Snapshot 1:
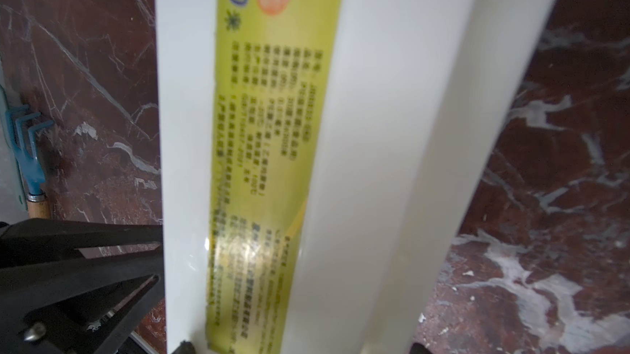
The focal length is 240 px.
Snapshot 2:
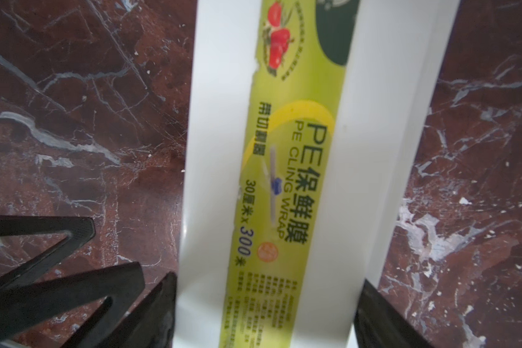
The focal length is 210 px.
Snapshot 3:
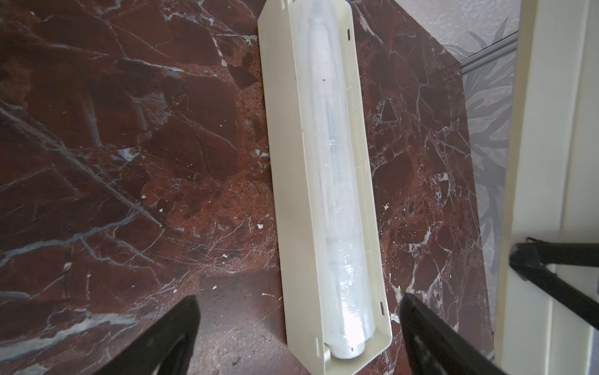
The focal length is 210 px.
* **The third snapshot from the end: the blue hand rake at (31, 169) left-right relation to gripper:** left
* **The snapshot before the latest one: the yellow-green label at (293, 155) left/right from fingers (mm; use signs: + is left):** -10
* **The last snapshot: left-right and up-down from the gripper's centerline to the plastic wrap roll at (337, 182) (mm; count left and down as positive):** -34, -9
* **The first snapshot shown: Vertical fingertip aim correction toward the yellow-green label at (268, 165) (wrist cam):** up
